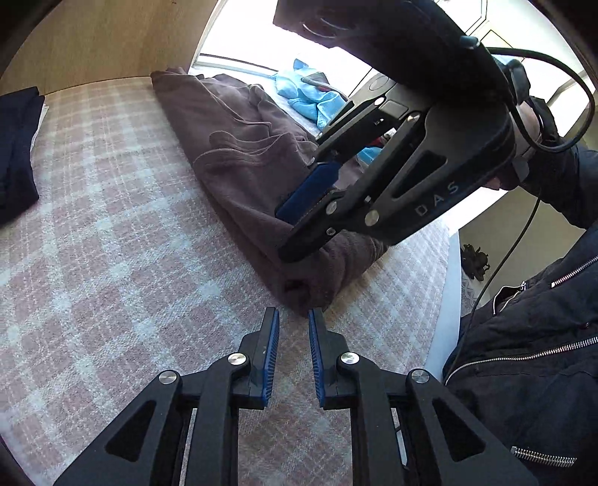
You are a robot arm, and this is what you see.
Q: What is the distance between the camera and the point at 178,203?
A: 16 centimeters.
Q: quick q: the point at 148,215 under 27 centimeters from the cam?
A: Yes.
Q: Please determine whether the point at 170,158 is closer to the camera than the point at 394,266.
A: Yes.
Q: How far is the point at 302,425 from where the picture was taken?
A: 12 centimeters.
Q: What's the depth of the point at 269,124 in this frame?
A: 25 centimeters.
Q: What depth would a depth sensor at the camera report for the point at 354,391?
A: 6 centimeters.
